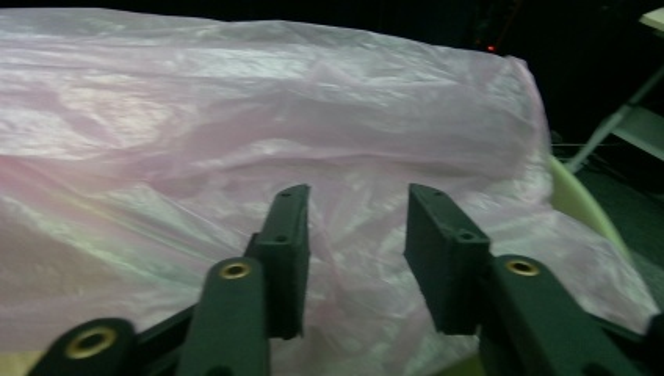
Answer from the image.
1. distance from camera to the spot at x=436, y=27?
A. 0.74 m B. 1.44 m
B.
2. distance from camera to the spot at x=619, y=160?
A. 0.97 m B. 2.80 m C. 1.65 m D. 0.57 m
C.
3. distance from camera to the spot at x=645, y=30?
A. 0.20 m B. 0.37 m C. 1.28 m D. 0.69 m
C.
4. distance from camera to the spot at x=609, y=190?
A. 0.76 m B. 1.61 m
B.
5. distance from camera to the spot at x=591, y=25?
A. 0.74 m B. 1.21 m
B.
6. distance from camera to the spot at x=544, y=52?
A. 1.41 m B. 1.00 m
A.
